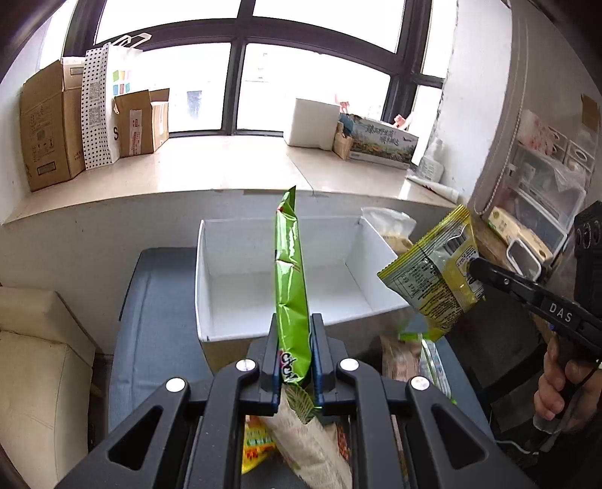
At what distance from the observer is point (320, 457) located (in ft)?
0.519

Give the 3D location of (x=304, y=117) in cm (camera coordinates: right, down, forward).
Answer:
(2.3, -48.0, 67.1)

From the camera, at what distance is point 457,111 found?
543 mm

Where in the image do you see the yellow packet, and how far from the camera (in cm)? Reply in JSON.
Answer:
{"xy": [433, 271], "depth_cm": 17.4}

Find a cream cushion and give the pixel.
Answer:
(34,361)

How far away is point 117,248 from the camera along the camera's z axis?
405 millimetres

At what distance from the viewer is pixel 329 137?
73.6 centimetres

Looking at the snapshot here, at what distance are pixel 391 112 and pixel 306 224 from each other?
88.9cm

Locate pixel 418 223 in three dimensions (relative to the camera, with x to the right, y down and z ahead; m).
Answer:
(0.352, -0.107, 0.597)

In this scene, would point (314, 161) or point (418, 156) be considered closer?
point (314, 161)

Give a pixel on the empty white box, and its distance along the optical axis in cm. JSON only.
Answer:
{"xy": [241, 293], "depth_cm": 38.3}

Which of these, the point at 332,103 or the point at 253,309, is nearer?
the point at 253,309

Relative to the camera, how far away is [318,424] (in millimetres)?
196

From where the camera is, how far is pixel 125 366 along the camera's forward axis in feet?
0.792

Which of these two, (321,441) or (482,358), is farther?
(482,358)

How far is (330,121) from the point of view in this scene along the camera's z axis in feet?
2.272

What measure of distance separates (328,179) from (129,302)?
1.641 feet

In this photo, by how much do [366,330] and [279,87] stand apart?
0.935m

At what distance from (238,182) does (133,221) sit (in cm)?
23.8

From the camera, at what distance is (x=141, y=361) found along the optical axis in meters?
0.257

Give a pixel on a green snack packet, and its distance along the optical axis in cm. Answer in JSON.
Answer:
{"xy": [291, 271], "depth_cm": 11.6}
